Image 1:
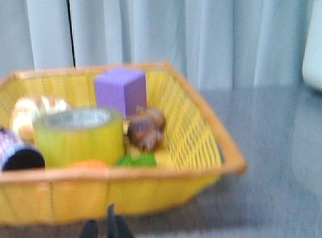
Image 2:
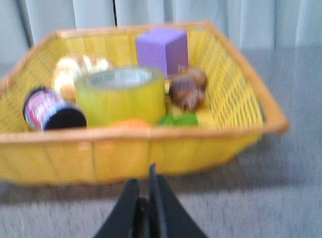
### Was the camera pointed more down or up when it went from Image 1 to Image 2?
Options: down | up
down

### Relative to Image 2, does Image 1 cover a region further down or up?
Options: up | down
up

